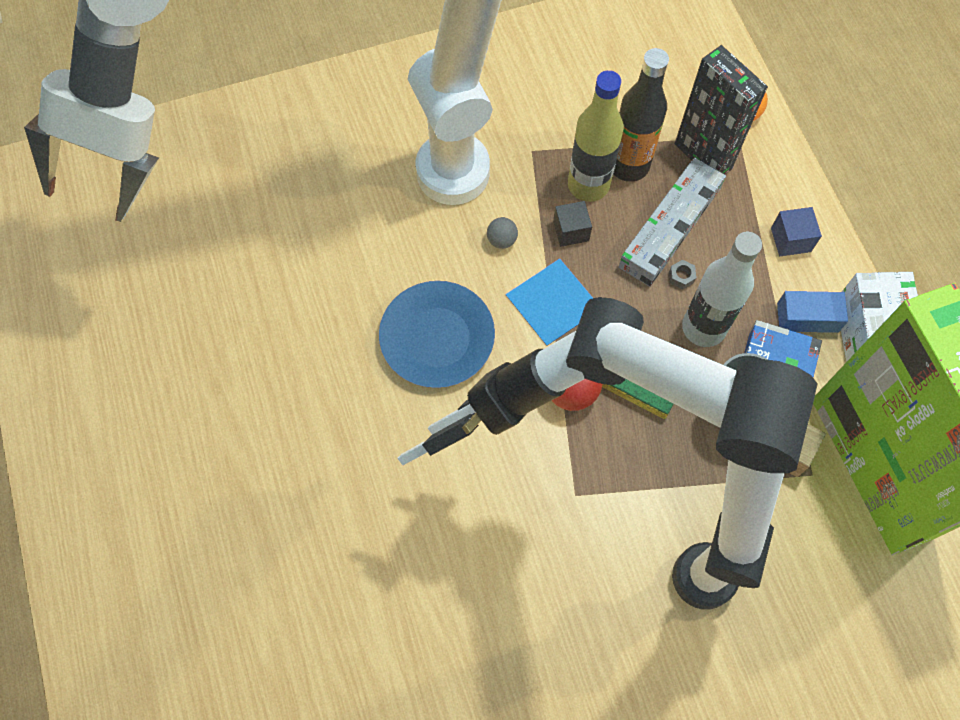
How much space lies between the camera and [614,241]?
1375mm

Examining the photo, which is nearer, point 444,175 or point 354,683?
point 354,683

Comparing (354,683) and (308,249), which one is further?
(308,249)

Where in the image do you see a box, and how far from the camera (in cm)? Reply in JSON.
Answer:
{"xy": [719, 110], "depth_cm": 129.4}

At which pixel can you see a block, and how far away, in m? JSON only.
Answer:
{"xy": [796, 231], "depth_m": 1.330}

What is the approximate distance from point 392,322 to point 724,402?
66.8cm

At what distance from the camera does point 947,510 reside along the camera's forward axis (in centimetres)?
106.0

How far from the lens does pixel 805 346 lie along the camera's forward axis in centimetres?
128.6

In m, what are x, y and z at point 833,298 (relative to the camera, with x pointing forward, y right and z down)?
(1.302, 0.461, -0.080)

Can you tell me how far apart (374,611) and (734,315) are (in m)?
0.568

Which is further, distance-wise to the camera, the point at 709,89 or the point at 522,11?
the point at 522,11

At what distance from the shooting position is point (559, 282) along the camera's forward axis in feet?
4.425

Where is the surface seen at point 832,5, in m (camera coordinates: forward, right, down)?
(2.457, 0.868, -0.873)

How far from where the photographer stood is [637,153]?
1.344m

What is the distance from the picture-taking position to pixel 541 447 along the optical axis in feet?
4.155

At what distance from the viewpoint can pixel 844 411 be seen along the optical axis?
121.2 cm

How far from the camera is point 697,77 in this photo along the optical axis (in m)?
1.289

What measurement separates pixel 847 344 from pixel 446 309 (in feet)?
1.734

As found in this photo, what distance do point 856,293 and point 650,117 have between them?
0.346 meters
